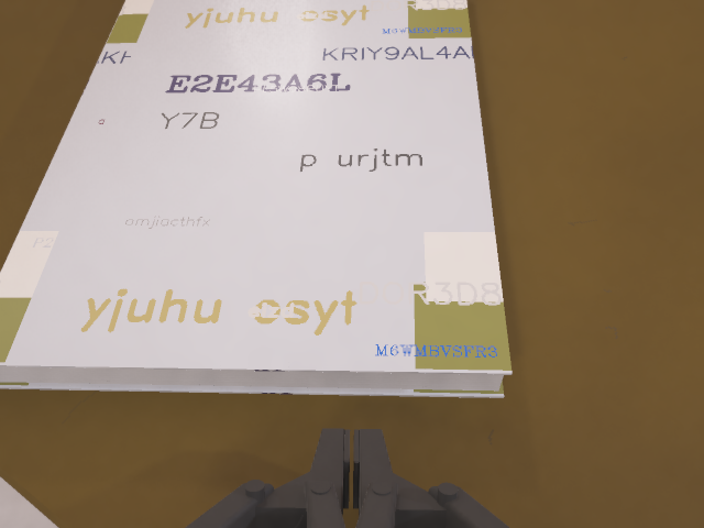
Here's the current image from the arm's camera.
What's the camera-distance offset of pixel [606, 7] beyond pixel [267, 399]? No need to be exact.
Subtracting the depth of pixel [267, 399] from that of pixel [606, 7] gives 5 in.
How far does the camera sit from the book seen at [266, 210]? No need to be exact.
Looking through the camera, the book seen at [266, 210] is about 9 in away.
Depth to pixel [483, 120], please. No need to be exact.
The distance from the camera to pixel [483, 120] is 11 in.
How far does pixel [613, 151] sit from the book seen at [266, 210]? No need to be exact.
Measured point to point, the book seen at [266, 210] and pixel [613, 151] are 6 in apart.
Work out which of pixel [369, 161] and pixel [365, 285] is closer to the camera.
Of the two, pixel [369, 161] and pixel [365, 285], the one nearest the camera is pixel [365, 285].
Please tell me the depth of pixel [613, 151] as seen from the camera. No need to be exact.
Looking through the camera, pixel [613, 151] is about 10 in away.
What's the as-the-crow-flies distance from pixel [586, 470] to pixel [365, 285]? No need to be exact.
Pixel [365, 285] lies at a distance from pixel [586, 470] of about 3 in.
